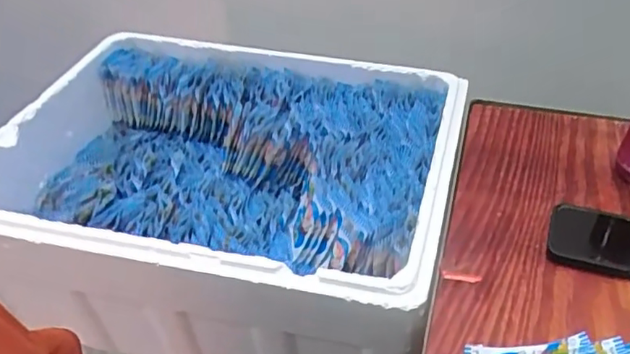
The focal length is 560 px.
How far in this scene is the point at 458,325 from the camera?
1.659ft

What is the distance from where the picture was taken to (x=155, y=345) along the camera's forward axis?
0.70 m

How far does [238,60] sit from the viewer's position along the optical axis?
2.876 ft

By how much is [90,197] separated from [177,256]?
0.938 ft

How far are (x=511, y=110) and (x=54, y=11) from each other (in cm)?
75.5

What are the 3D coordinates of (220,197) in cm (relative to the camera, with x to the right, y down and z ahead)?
(-13.5, 3.0, 83.3)

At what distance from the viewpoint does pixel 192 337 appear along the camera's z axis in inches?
26.31

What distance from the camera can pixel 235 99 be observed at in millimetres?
852

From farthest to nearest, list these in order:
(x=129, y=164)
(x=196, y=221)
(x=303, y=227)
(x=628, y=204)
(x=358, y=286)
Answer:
1. (x=129, y=164)
2. (x=196, y=221)
3. (x=303, y=227)
4. (x=628, y=204)
5. (x=358, y=286)

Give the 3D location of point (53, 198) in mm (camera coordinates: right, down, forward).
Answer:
(-352, 30, 810)

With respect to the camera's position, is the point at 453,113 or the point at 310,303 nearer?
the point at 310,303

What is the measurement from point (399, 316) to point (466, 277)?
0.08 metres

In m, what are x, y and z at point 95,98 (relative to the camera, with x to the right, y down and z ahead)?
(-0.334, -0.120, 0.910)

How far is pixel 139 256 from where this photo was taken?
58.9 cm

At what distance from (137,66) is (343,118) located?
0.36 metres

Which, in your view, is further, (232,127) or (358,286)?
(232,127)

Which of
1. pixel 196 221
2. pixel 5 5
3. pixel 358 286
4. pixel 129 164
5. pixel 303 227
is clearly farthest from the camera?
pixel 5 5

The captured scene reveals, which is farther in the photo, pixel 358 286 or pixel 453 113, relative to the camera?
pixel 453 113

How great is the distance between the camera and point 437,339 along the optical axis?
49.3cm

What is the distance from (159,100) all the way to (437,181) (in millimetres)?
476

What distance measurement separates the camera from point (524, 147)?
27.09 inches

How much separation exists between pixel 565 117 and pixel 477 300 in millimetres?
342

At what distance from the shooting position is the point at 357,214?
0.65 meters
